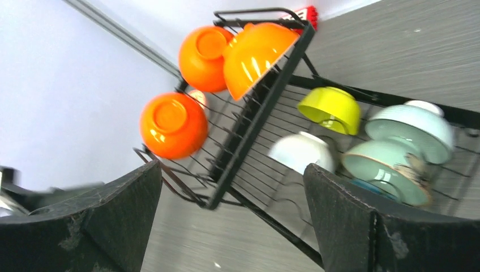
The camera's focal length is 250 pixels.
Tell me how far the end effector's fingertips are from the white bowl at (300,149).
I estimate 26.3 cm.
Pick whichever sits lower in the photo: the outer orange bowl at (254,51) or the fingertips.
The fingertips are lower in the photo.
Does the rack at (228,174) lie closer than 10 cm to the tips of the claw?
no
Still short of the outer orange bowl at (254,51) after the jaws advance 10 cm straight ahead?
yes
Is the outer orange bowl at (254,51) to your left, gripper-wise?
no
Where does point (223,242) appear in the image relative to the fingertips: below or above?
In the image, point (223,242) is below the fingertips.
